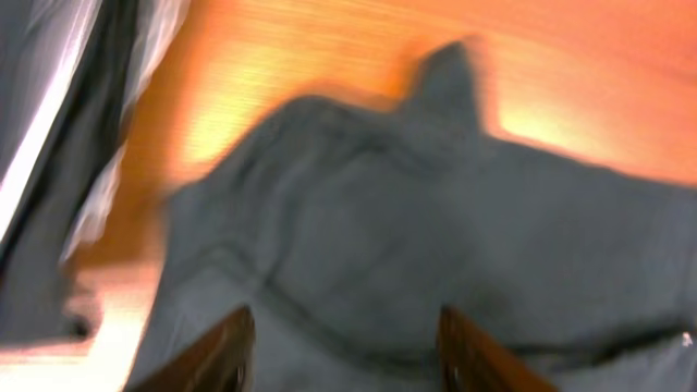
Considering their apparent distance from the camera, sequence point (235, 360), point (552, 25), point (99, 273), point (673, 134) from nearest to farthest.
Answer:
1. point (235, 360)
2. point (99, 273)
3. point (552, 25)
4. point (673, 134)

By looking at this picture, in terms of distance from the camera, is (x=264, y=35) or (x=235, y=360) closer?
(x=235, y=360)

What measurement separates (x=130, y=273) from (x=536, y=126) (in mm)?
331

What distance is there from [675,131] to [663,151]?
0.089ft

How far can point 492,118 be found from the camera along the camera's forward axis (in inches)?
11.54

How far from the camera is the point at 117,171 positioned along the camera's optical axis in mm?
211

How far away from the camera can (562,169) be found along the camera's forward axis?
320mm

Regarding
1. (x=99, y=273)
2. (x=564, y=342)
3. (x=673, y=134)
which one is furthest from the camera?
(x=673, y=134)

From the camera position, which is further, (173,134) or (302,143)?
(302,143)

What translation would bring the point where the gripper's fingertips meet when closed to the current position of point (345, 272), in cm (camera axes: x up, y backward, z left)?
(-2.2, -16.4, 0.1)

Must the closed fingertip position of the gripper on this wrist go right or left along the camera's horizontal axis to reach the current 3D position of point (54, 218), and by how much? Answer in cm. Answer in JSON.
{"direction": "left", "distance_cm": 13.8}

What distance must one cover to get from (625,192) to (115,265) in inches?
17.37

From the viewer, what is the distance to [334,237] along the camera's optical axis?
10.05 inches

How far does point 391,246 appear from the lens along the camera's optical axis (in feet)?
0.89

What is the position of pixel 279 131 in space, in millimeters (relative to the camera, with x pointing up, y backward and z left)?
(45, -239, 47)

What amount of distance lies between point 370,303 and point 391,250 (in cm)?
4.2

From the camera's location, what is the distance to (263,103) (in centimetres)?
23.5

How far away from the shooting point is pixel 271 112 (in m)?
0.24

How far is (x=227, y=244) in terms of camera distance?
231 mm

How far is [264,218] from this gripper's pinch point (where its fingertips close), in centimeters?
15.5

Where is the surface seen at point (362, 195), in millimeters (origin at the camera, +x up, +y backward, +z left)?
(1, -260, -10)

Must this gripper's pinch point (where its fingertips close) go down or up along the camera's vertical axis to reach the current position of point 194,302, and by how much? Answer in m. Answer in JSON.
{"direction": "down", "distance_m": 0.034}

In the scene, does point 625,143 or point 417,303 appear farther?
point 625,143

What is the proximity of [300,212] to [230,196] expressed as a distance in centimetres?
4.7

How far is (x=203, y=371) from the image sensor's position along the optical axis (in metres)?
0.06

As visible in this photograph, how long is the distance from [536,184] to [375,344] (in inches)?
7.73

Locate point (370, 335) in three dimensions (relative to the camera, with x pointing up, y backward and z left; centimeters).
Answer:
(-10.5, -26.8, -1.7)
